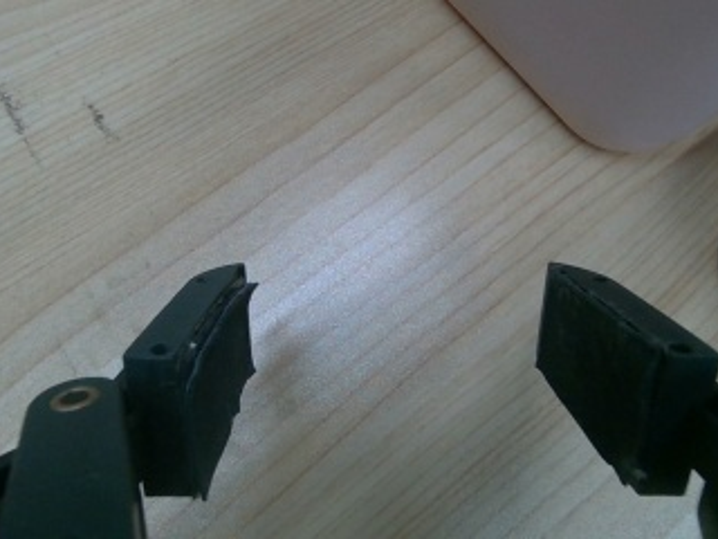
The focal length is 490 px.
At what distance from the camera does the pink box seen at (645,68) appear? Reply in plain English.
Looks like 11.8 cm.
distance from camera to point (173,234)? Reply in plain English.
Somewhere near 13.5 cm.
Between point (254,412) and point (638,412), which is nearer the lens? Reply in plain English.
The nearer one is point (638,412).
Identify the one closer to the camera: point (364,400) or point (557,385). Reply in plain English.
The closer one is point (557,385).
